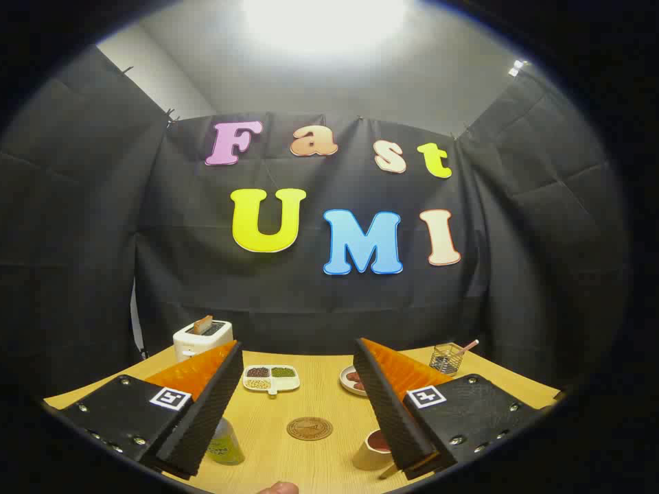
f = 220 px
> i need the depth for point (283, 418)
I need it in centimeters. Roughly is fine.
30 cm
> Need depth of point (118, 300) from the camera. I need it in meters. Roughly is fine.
0.56 m
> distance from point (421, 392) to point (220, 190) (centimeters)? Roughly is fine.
93 cm
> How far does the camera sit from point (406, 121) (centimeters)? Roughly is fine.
116 cm
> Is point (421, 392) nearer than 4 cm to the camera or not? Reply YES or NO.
NO
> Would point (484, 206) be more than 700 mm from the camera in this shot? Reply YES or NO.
YES
